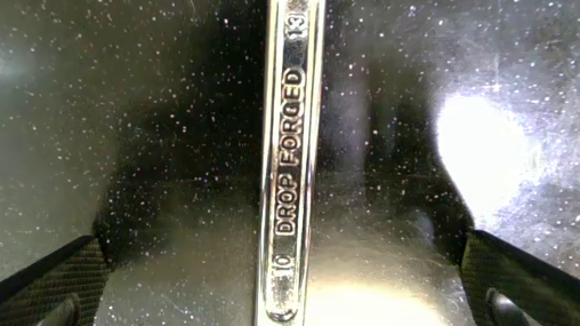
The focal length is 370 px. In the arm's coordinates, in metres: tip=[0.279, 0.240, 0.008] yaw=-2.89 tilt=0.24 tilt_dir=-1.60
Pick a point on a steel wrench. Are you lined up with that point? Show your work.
Steel wrench: at (290, 143)
Going straight down, the gripper lands at: (273, 258)
Error right in the image ~ 0.003 m
Error up in the image ~ 0.033 m
Image right, in the arm's axes = (cos(yaw), sin(yaw)) = (cos(-2.89), sin(-2.89)) = (-0.969, -0.249)
Image up, in the arm's axes = (-sin(yaw), cos(yaw)) = (0.249, -0.969)
Move = error right * image right + error up * image up = 0.003 * (-0.969, -0.249) + 0.033 * (0.249, -0.969) = (0.005, -0.033) m
Goal = tip + move = (0.279, 0.240) + (0.005, -0.033) = (0.284, 0.207) m
Length of the move = sqrt(0.005**2 + (-0.033)**2) = 0.033 m
Lined up (within 0.02 m)? 0.033 >= 0.02, so no
